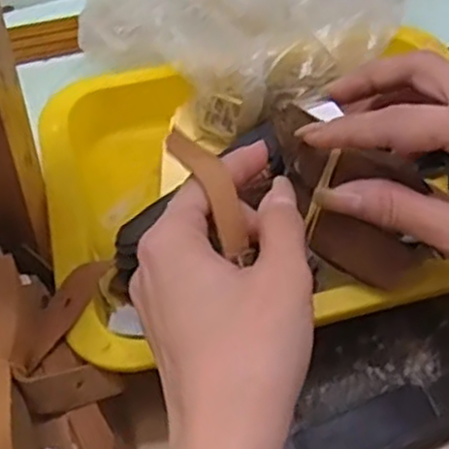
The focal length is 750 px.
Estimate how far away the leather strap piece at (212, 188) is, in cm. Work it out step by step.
Edge pixels: (174, 128), (247, 265)
True span ≈ 6.4 cm
Span in pixels = √((247 − 174)² + (265 − 128)²) = 155 px
Distance = focal length × true span ÷ span in pixels = 750 × 6.4 ÷ 155 = 31.0 cm
